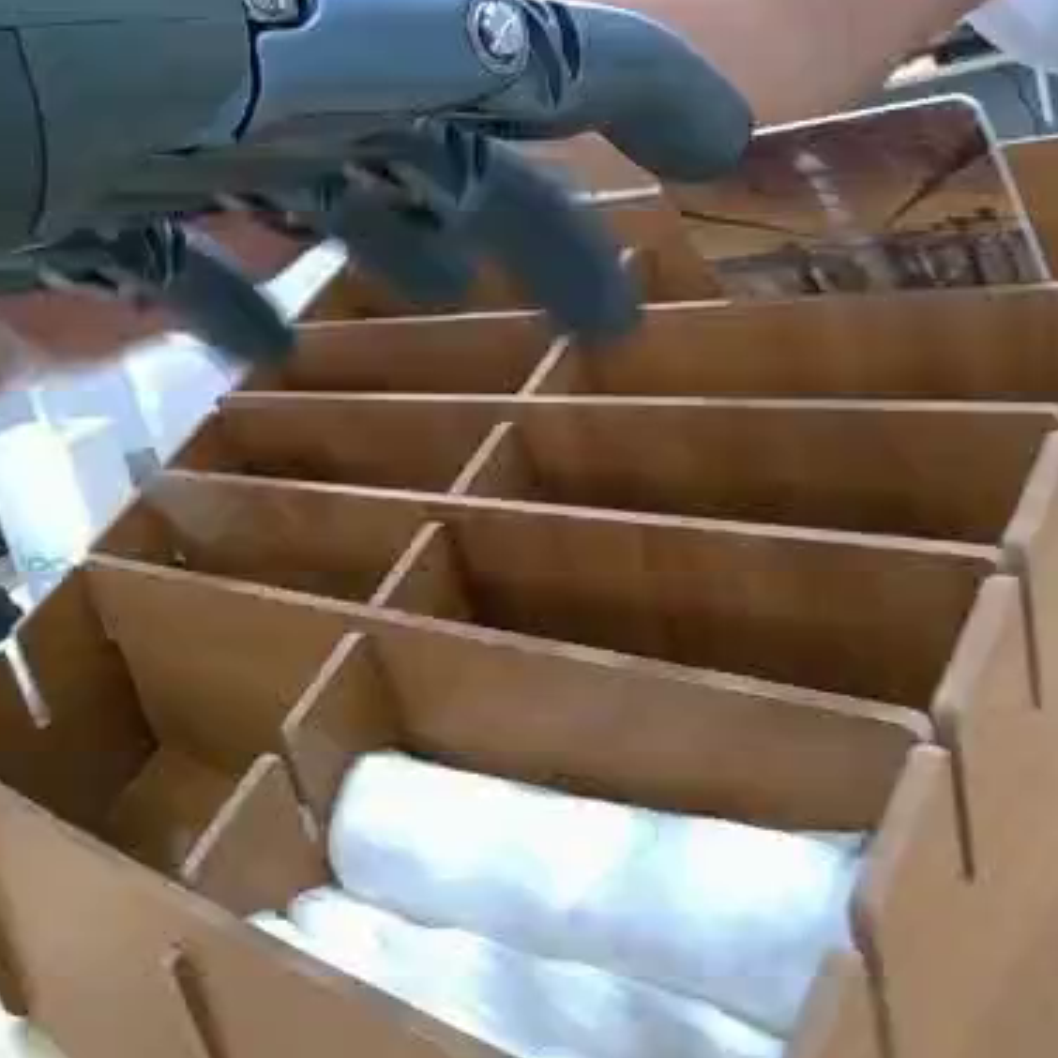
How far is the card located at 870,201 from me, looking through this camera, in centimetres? 18.3 centimetres from the camera.
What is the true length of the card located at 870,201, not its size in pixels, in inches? It comes to about 2.0 inches.
